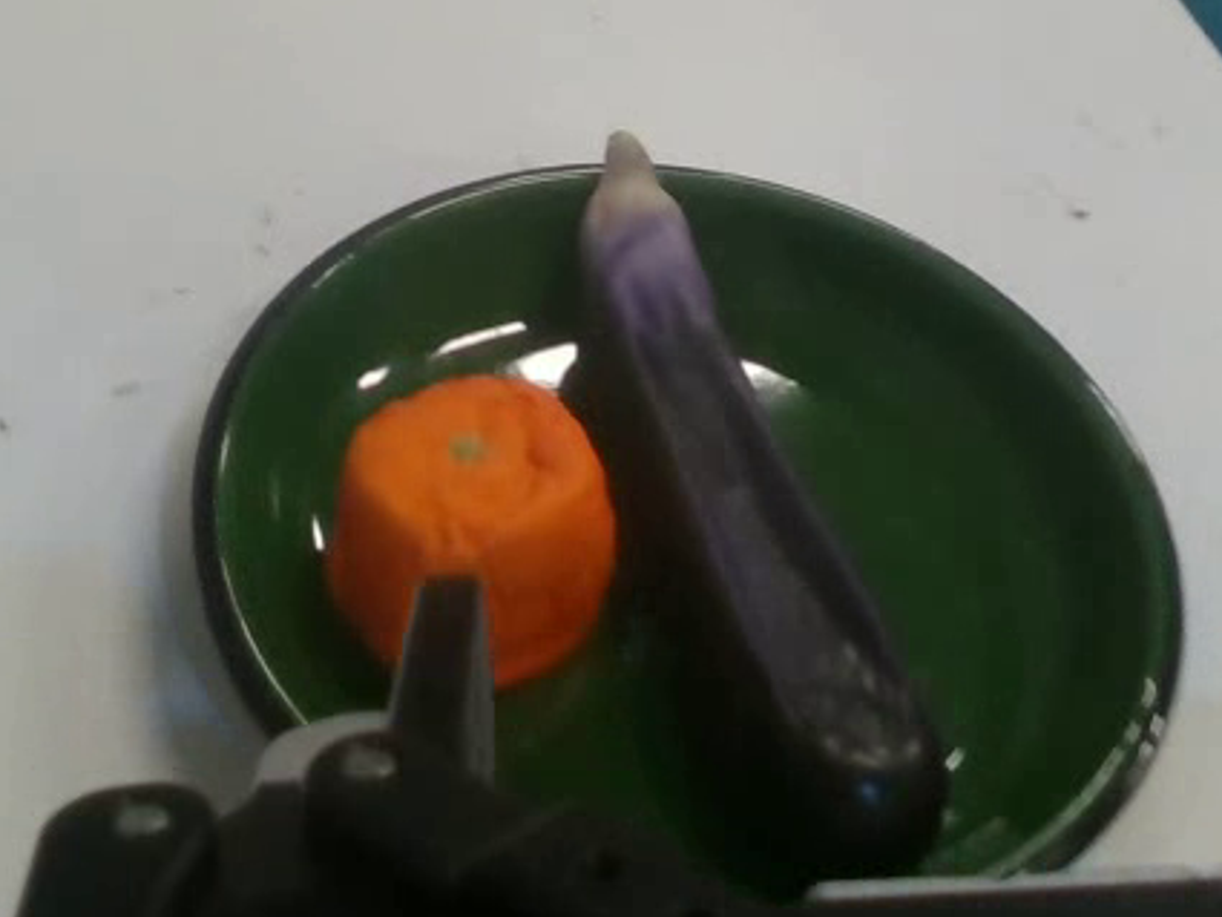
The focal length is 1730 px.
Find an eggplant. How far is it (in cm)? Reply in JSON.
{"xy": [800, 682], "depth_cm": 35.5}
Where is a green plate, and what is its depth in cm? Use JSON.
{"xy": [984, 481], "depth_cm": 43.9}
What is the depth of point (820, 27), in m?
0.589
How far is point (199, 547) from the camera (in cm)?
37.4
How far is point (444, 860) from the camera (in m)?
0.117
